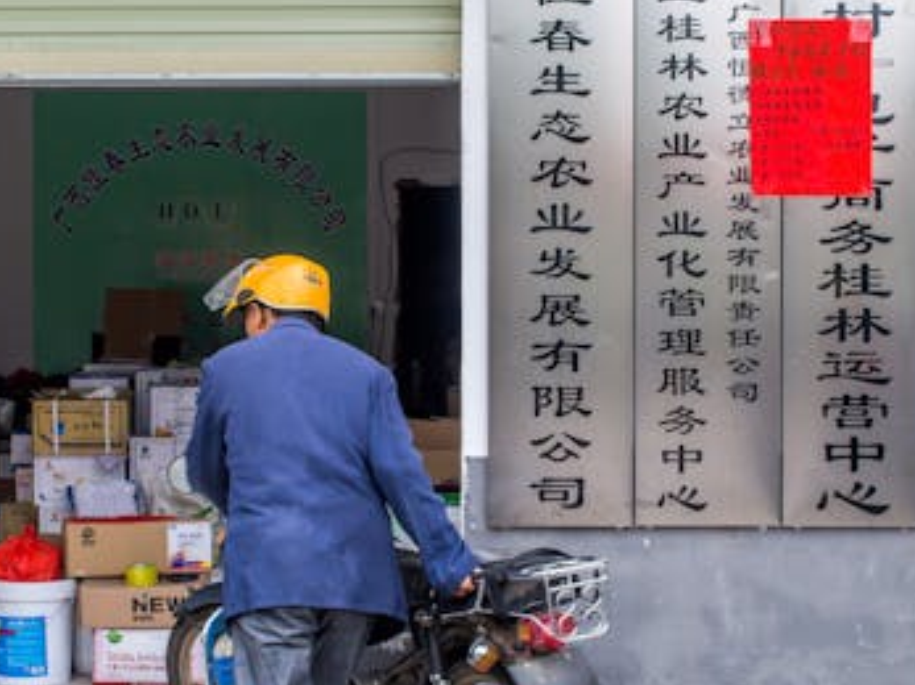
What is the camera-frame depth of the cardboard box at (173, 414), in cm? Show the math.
Edges: (181, 384), (181, 444)
Physical size parallel to the image plane ≈ 23.3 cm
Size in pixels = 444 - 384 = 60 px
Focal length ≈ 2040 px
Depth = focal length * physical size / size in pixels = 2040 * 23.3 / 60 = 792.2 cm
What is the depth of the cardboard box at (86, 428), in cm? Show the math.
Edges: (30, 424), (130, 424)
Physical size parallel to the image plane ≈ 38.6 cm
Size in pixels = 130 - 30 = 100 px
Depth = focal length * physical size / size in pixels = 2040 * 38.6 / 100 = 787.4 cm
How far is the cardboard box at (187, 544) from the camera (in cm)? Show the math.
Edges: (195, 519), (195, 577)
Physical size parallel to the image plane ≈ 21.4 cm
Size in pixels = 577 - 519 = 58 px
Depth = focal length * physical size / size in pixels = 2040 * 21.4 / 58 = 752.7 cm
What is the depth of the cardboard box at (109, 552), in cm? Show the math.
Edges: (63, 550), (165, 545)
Physical size parallel to the image plane ≈ 37.5 cm
Size in pixels = sqrt((165 - 63)^2 + (550 - 545)^2) = 102 px
Depth = focal length * physical size / size in pixels = 2040 * 37.5 / 102 = 750.0 cm
